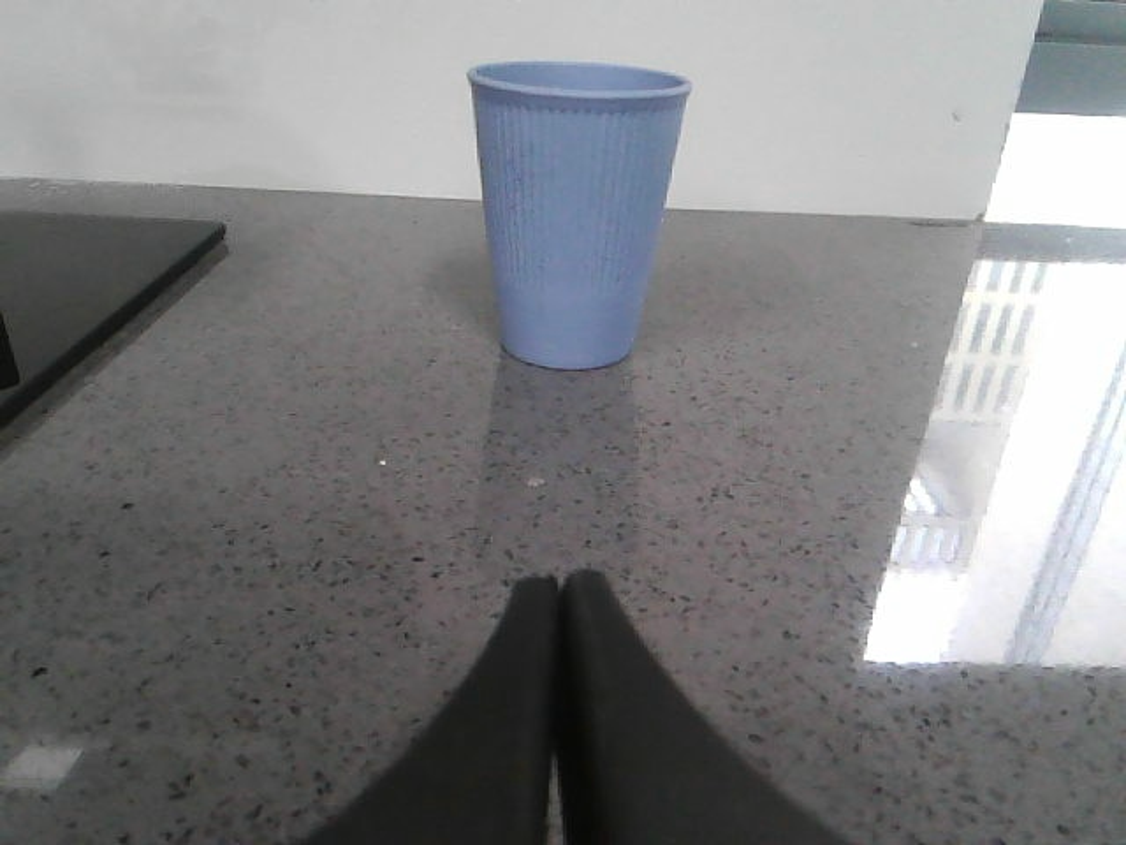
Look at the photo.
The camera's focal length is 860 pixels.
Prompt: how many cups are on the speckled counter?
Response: there's just one cup.

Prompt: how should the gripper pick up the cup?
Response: gently by its sides, keeping it upright

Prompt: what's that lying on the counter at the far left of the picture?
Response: a flat, dark panel-like thing

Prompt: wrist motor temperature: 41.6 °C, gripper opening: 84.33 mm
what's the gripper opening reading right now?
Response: 84.33 mm

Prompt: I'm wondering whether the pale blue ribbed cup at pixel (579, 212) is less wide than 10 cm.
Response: Yes

